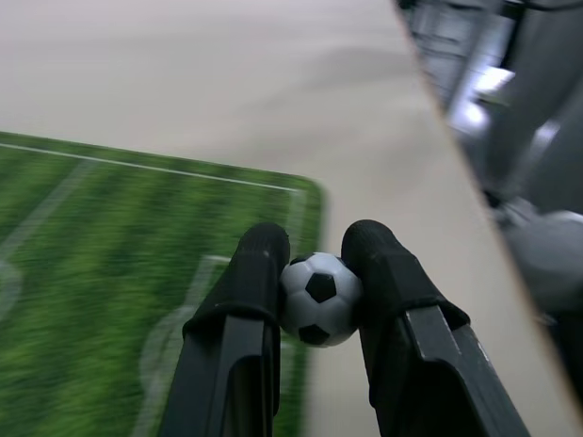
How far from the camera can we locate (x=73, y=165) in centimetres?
17.9

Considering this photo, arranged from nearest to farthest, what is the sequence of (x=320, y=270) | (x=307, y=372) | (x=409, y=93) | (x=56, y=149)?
(x=320, y=270) < (x=307, y=372) < (x=56, y=149) < (x=409, y=93)

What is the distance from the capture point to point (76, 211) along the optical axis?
0.512 ft

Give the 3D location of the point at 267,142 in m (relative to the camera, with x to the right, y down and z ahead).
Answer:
(-0.013, -0.042, 0.205)

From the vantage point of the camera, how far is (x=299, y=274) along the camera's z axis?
83mm

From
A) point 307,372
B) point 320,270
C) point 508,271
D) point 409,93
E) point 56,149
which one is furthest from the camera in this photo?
point 409,93

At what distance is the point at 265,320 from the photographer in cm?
6.3

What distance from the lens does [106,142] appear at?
0.198m

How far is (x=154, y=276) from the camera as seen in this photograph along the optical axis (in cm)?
13.4

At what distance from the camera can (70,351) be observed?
4.39 inches

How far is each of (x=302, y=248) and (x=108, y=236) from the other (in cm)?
7.7

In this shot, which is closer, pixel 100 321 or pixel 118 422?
pixel 118 422

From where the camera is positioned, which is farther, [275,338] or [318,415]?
[318,415]

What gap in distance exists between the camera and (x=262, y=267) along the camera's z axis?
74 mm

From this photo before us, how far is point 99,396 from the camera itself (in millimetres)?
103

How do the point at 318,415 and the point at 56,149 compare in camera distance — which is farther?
the point at 56,149

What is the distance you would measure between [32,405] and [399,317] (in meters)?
0.103

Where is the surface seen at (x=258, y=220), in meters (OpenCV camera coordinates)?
(-0.014, 0.001, 0.158)

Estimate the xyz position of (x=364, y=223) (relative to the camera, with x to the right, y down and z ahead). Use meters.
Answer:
(0.019, 0.001, 0.096)

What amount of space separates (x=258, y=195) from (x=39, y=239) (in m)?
0.090

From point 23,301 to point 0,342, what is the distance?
1.5 cm

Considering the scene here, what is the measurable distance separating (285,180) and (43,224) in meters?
0.105
